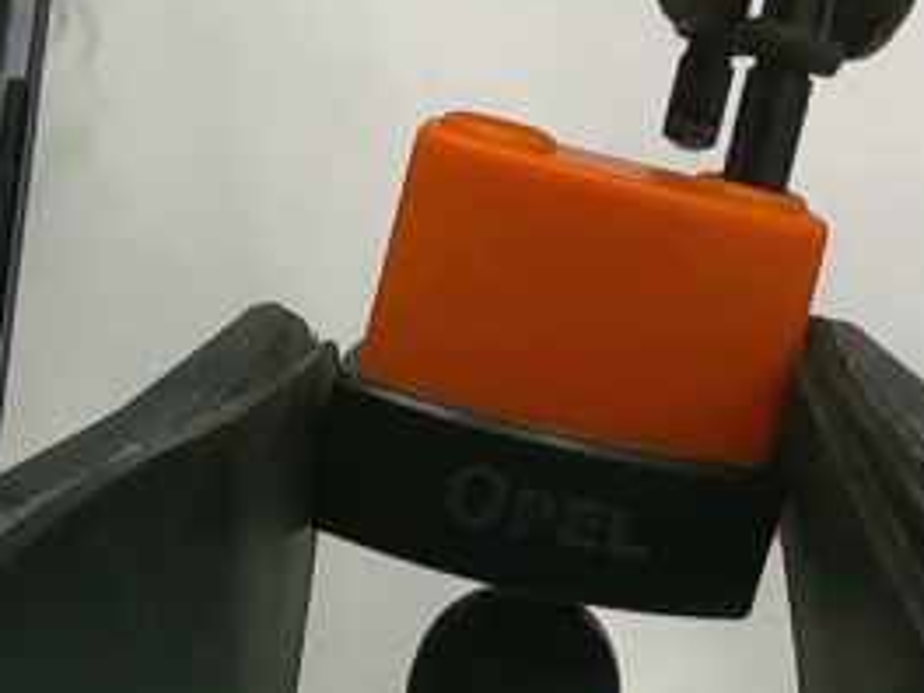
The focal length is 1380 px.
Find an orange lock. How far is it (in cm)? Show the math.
Pixel: (589, 295)
Opposite edges: (393, 240), (799, 348)
Size in pixels = sqrt((799 - 393)^2 + (348 - 240)^2) = 420 px
Real size ≈ 4.1 cm
Depth = focal length * real size / size in pixels = 1380 * 4.1 / 420 = 13.5 cm
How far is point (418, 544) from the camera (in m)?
0.132
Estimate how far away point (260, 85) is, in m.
0.572
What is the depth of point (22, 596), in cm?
7.2
